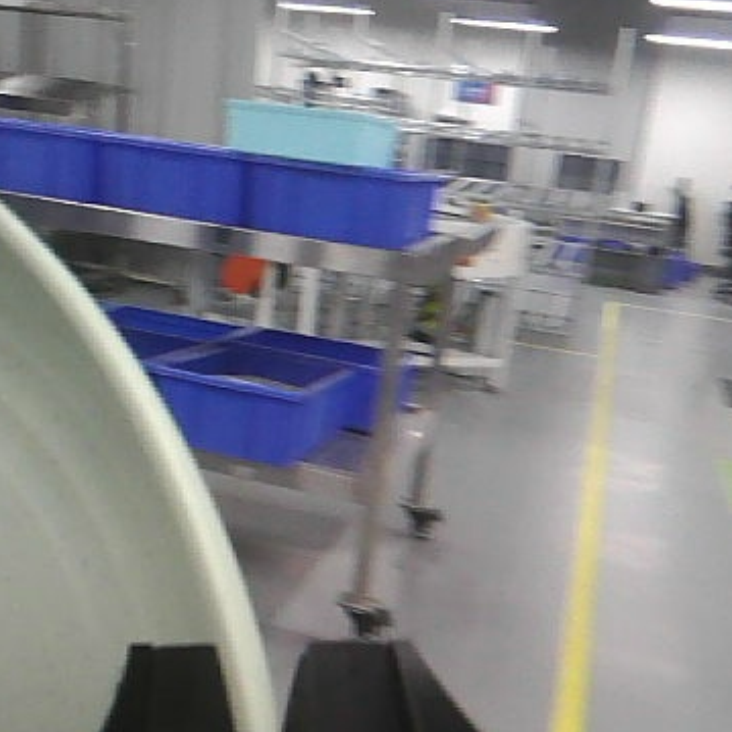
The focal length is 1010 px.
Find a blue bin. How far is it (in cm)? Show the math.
Pixel: (359, 206)
Edge pixels: (337, 241), (344, 168)
Apparent size = sqrt((344 - 337)^2 + (241 - 168)^2) = 73 px
True size ≈ 11.3 cm
Distance from the camera = focal length * true size / apparent size = 1010 * 11.3 / 73 = 156.3 cm
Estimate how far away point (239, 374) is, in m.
1.91
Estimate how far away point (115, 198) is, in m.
1.70
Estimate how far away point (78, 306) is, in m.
0.13
